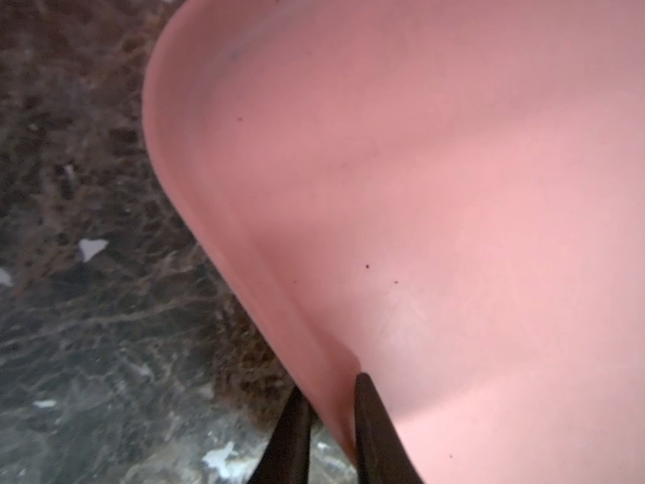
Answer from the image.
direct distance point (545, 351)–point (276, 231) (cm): 11
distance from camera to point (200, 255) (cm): 9
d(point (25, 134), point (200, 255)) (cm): 6
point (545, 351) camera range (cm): 10
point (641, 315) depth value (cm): 10
